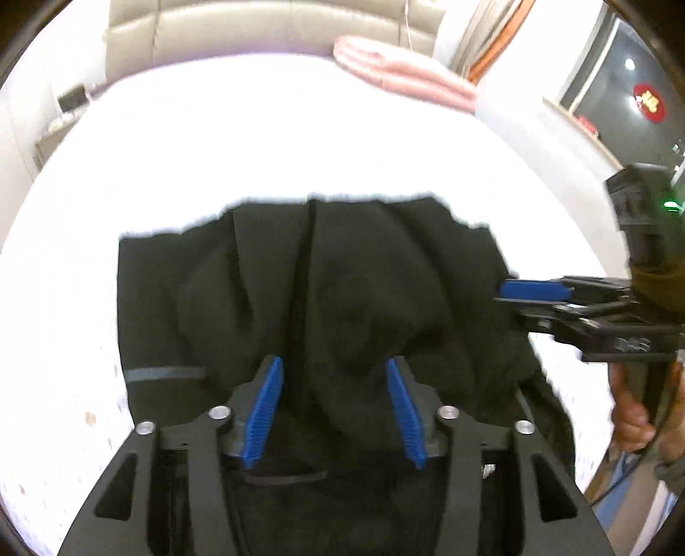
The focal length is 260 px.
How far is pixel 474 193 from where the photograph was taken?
0.540 meters

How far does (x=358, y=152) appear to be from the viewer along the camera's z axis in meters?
0.500

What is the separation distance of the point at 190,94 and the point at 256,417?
928 mm

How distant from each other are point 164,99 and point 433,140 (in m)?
0.860

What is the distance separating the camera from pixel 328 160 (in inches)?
18.03

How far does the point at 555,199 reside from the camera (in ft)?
2.747

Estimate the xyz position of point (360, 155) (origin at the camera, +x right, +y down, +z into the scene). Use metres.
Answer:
(0.046, -0.285, 0.493)

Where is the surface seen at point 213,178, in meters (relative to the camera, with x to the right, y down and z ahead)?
(-0.208, -0.190, 0.376)

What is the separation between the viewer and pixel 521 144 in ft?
4.402

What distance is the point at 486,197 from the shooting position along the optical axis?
55.4 centimetres

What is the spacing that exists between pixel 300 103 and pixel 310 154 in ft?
1.007

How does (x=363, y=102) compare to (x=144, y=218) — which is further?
(x=363, y=102)

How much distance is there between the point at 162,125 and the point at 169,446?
0.701 m

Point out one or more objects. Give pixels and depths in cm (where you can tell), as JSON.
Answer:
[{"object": "large black garment", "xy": [325, 291]}, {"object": "bed sheet", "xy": [256, 141], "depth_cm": 45.1}, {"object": "window ledge", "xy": [581, 128]}, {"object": "folded pink blanket", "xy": [402, 81], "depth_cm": 83.0}, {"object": "beige headboard", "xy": [266, 30]}]

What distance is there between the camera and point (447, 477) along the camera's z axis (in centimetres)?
5.0

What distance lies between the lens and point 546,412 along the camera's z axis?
0.262 m

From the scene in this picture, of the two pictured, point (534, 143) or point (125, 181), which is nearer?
point (125, 181)

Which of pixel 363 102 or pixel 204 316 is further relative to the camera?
pixel 363 102
